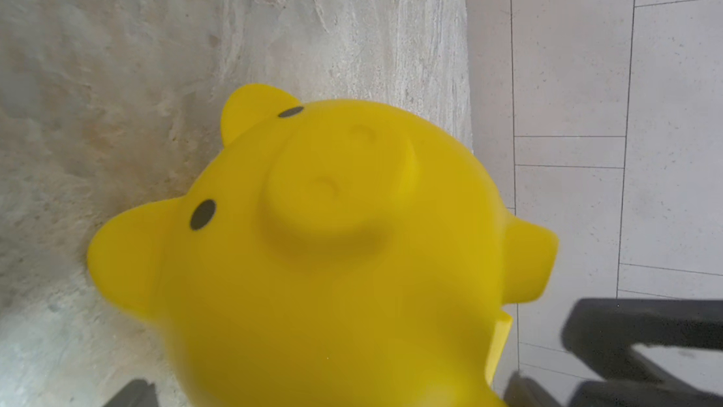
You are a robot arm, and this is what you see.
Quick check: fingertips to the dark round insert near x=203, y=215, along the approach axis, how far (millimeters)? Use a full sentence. Looking down the gripper's axis, the fingertips are behind the dark round insert near x=203, y=215 by 24mm.
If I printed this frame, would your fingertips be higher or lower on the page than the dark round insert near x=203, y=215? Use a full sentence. In the frame, the fingertips appear lower than the dark round insert near x=203, y=215.
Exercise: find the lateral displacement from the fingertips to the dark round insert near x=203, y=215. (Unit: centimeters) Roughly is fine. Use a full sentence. Measured left/right from the fingertips, the dark round insert near x=203, y=215 sits 3cm to the left.
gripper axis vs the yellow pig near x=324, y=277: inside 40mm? yep
